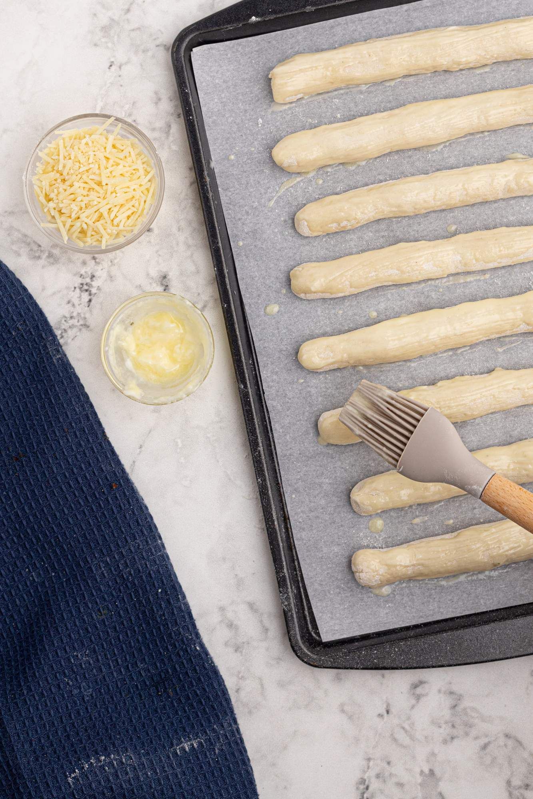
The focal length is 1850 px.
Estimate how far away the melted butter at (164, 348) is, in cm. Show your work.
Opposite edges: (120, 347), (197, 348)
True span ≈ 3.8 cm
Span in pixels = sqrt((197 - 120)^2 + (348 - 347)^2) = 77 px
Distance = focal length * true span / span in pixels = 1850 * 3.8 / 77 = 91.3 cm
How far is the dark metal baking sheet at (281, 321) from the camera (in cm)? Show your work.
Opposite edges: (352, 0), (352, 668)
True span ≈ 33.3 cm
Span in pixels = 668 - 0 = 668 px
Distance = focal length * true span / span in pixels = 1850 * 33.3 / 668 = 92.2 cm
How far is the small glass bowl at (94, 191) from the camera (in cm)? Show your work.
Opposite edges: (23, 183), (164, 183)
True span ≈ 7.0 cm
Span in pixels = 164 - 23 = 141 px
Distance = focal length * true span / span in pixels = 1850 * 7.0 / 141 = 91.8 cm
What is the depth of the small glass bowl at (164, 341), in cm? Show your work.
Opposite edges: (155, 291), (155, 405)
True span ≈ 5.7 cm
Span in pixels = 405 - 291 = 114 px
Distance = focal length * true span / span in pixels = 1850 * 5.7 / 114 = 92.5 cm
